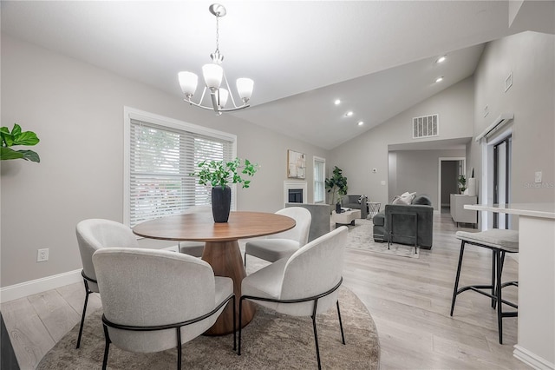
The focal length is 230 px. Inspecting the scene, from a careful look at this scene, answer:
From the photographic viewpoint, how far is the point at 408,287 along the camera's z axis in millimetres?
2299

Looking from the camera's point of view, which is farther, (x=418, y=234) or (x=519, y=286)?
(x=418, y=234)

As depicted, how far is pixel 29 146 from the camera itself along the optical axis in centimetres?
208

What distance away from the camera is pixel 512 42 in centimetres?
339

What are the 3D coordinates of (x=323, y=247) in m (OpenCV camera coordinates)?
(0.23, 0.32, 1.14)

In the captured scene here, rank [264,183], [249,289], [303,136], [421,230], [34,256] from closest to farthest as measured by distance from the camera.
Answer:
[249,289]
[34,256]
[421,230]
[264,183]
[303,136]

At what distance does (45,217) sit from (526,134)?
18.0ft

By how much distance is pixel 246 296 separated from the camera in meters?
1.26

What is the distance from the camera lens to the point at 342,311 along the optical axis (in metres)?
1.86

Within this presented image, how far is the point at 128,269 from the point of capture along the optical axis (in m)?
0.86

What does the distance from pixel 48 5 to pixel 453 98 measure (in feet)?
26.6

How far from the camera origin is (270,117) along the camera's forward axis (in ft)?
15.9

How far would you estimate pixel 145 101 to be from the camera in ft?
9.65

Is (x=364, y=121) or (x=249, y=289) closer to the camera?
(x=249, y=289)

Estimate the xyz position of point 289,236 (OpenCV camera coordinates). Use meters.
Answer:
(0.12, 0.53, 2.35)

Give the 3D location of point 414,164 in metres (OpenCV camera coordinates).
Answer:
(5.31, -0.79, 8.82)

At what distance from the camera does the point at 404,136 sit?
23.1 feet

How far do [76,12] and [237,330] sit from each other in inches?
109

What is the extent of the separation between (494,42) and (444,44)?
3.44 meters

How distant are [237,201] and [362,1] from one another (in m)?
3.37

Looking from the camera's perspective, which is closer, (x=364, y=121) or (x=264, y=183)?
(x=264, y=183)

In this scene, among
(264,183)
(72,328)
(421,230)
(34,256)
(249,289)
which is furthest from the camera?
(264,183)

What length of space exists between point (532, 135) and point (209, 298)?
391cm
